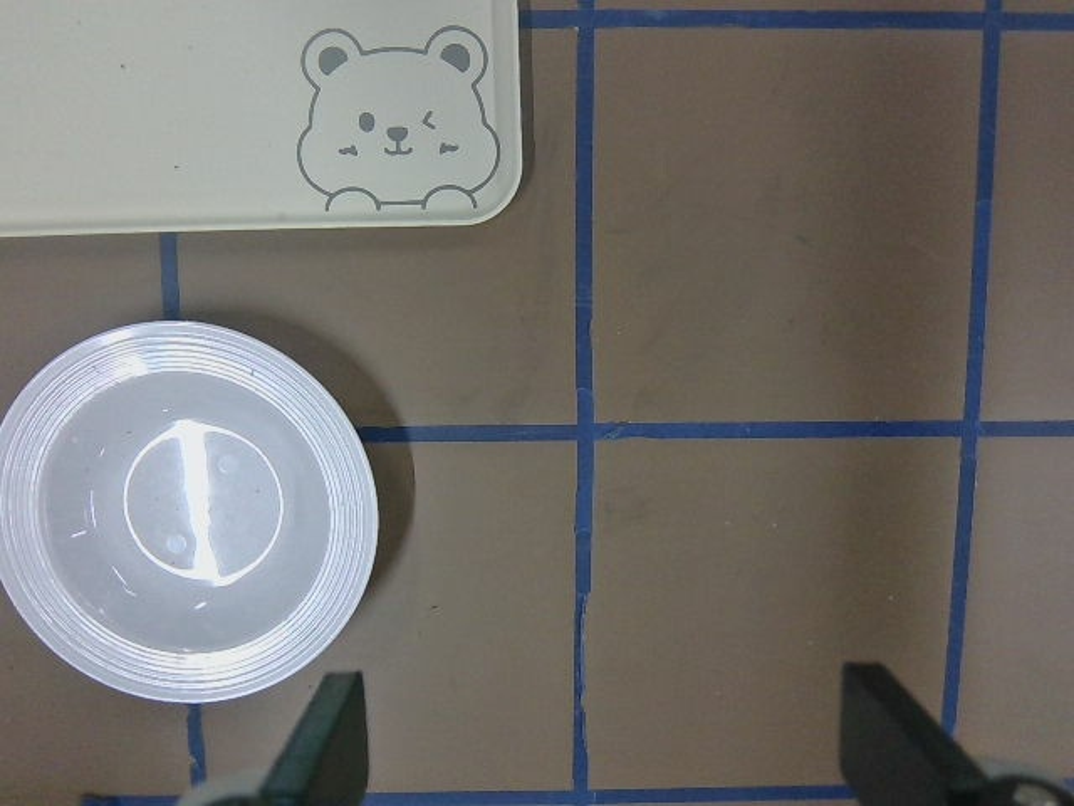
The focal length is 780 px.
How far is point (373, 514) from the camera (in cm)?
44.9
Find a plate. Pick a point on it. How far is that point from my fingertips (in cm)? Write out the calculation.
Where the fingertips would meet: at (597, 684), depth ≈ 16.0 cm
Plate: at (188, 496), depth ≈ 46.8 cm
Ahead = object depth - fingertip depth = 46.8 - 16.0 = 30.8 cm
Right of the fingertips ≈ -22.3 cm
Down from the fingertips ≈ -0.2 cm
Straight-line distance = √(ahead² + right² + down²) = √(30.8² + (-22.3)² + (-0.2)²) = 38.0 cm
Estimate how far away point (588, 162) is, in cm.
45.2
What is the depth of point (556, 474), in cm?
47.7
